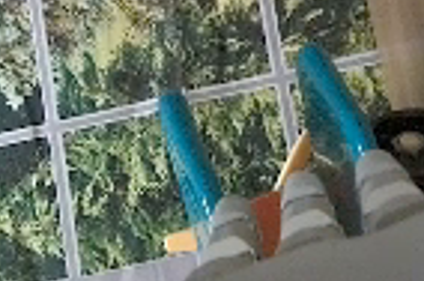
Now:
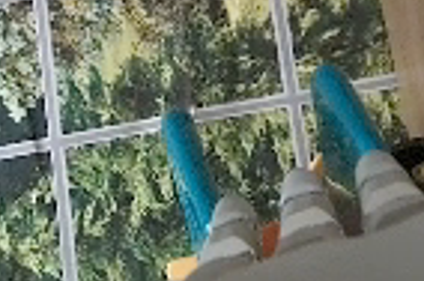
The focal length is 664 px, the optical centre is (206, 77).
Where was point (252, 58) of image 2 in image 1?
[240, 40]
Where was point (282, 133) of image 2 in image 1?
[270, 111]
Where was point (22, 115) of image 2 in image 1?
[20, 102]
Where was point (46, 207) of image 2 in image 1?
[46, 190]
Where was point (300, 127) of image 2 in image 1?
[288, 104]
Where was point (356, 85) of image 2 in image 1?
[341, 65]
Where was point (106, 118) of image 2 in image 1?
[100, 102]
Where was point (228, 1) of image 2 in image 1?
out of view
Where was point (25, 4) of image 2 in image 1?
out of view
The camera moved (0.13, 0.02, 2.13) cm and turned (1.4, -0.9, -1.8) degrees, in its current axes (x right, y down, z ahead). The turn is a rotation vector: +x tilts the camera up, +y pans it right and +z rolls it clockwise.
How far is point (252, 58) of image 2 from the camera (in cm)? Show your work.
Match in image 1: (240, 40)
Lens distortion: small
Corrected for the turn = (240, 40) rotated by (-1.4, 0.9, 1.8) degrees = (251, 57)
Disparity in x = 251 - 252 = -1 px, too small to triangulate
Depth ≈ 54.5 cm
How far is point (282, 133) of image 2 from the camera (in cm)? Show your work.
Match in image 1: (270, 111)
Lens distortion: small, but non-square pixels can throw off triangulation
Depth ≈ 53.4 cm
